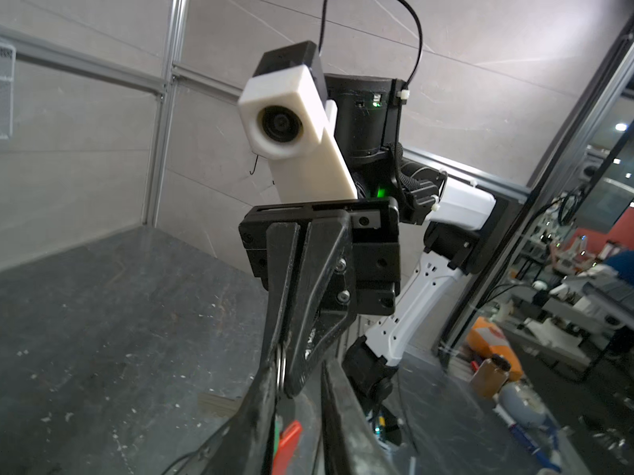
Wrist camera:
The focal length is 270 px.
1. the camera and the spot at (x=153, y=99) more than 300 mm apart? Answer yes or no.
yes
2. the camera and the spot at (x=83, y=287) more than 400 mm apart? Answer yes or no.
yes
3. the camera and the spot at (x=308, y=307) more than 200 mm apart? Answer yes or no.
no
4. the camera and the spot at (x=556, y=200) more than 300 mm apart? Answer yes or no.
yes
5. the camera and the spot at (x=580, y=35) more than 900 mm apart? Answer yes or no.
no
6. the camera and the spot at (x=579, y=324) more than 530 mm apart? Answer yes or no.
yes
